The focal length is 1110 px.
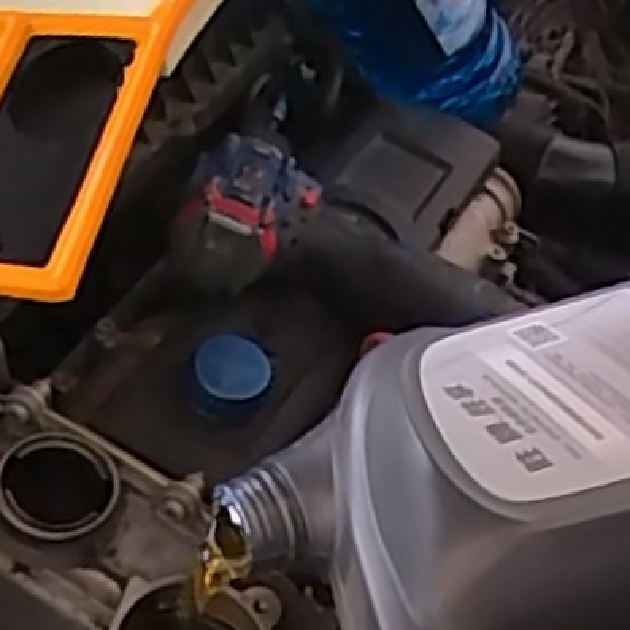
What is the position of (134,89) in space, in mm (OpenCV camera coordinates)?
(-83, -103, 505)

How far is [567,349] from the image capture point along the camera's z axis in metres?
0.453

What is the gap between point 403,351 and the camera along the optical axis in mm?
454

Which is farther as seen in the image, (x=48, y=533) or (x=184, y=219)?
(x=184, y=219)

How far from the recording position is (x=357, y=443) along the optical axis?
424mm

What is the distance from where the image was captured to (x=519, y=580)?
1.230ft

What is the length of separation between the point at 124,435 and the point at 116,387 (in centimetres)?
4.0

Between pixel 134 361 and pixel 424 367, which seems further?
pixel 134 361

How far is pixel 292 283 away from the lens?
60.2 cm

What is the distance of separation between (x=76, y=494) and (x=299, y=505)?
105 millimetres

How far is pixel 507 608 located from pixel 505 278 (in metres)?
0.436

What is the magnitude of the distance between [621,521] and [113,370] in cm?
30.0

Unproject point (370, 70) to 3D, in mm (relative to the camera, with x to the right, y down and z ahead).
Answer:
(38, -170, 780)

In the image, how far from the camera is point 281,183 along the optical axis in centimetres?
61.4

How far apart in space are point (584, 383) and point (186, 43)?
0.282m

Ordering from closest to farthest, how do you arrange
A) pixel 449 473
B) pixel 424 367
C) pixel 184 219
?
pixel 449 473
pixel 424 367
pixel 184 219

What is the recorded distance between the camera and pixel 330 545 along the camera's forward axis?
0.423m

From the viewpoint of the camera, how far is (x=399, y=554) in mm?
380

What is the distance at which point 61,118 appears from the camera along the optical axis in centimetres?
52.9

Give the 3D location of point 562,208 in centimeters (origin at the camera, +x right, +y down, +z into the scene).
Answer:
(18.9, -8.1, 86.9)

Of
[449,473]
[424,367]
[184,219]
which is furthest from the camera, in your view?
[184,219]

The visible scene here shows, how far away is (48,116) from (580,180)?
0.478m

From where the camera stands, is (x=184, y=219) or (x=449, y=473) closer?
(x=449, y=473)
